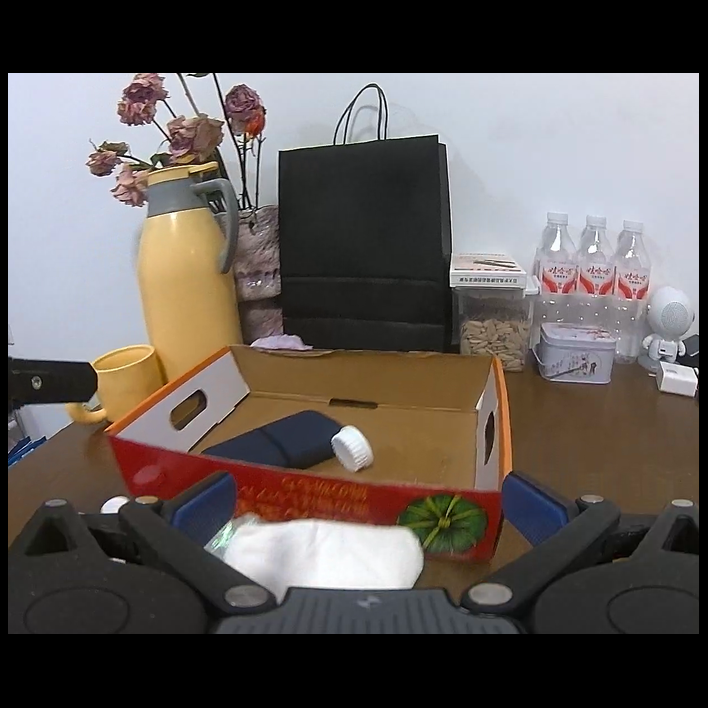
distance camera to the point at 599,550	70 millimeters
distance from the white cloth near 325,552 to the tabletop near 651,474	314 millimeters
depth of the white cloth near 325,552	220 millimeters
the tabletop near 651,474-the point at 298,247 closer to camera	The tabletop near 651,474
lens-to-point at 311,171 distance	566 millimeters
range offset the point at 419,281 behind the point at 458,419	119 millimeters
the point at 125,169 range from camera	524 millimeters
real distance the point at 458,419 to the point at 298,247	350 millimeters
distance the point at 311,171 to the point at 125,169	290 millimeters
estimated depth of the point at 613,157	497 millimeters
